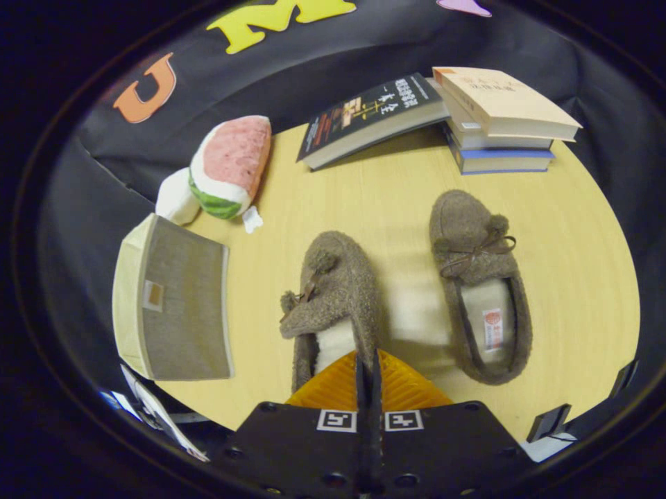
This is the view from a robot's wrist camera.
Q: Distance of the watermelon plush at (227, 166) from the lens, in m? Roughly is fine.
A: 0.34 metres
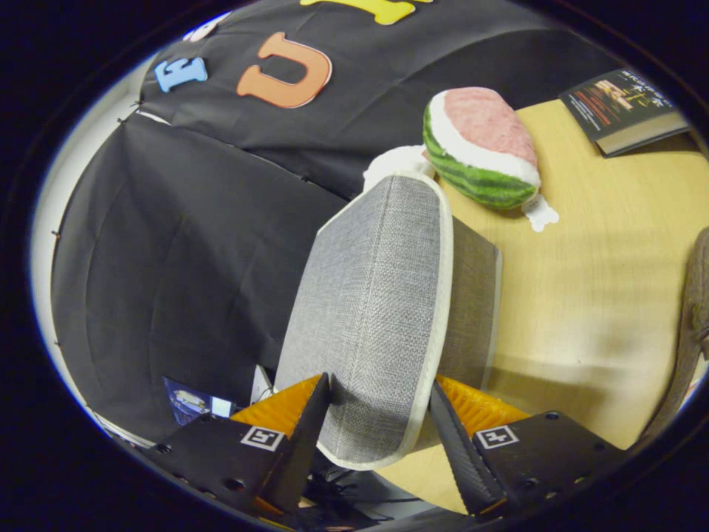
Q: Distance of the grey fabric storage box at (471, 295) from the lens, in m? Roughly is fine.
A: 0.20 metres
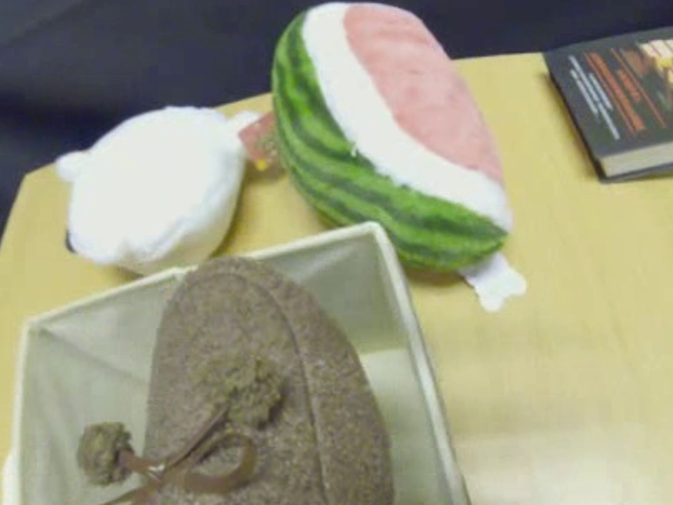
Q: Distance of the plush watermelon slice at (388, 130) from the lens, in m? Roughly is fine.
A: 0.33 metres
